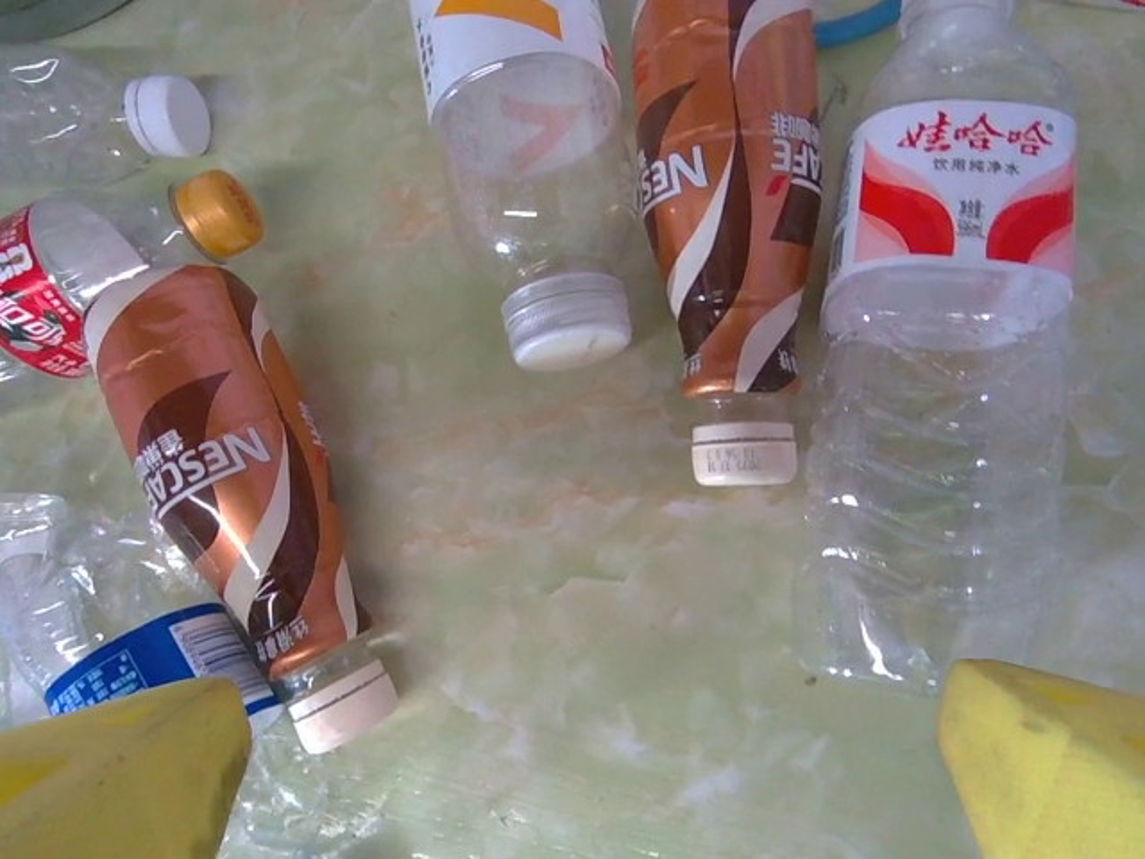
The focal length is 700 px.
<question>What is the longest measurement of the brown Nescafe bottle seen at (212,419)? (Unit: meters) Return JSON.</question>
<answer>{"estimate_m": 0.162}</answer>
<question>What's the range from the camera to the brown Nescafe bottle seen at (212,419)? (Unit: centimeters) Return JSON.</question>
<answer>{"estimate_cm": 21.6}</answer>
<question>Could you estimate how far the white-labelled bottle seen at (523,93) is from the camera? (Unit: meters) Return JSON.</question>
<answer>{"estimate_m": 0.216}</answer>
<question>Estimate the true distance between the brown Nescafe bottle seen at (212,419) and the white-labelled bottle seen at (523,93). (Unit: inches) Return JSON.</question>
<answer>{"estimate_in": 5.5}</answer>
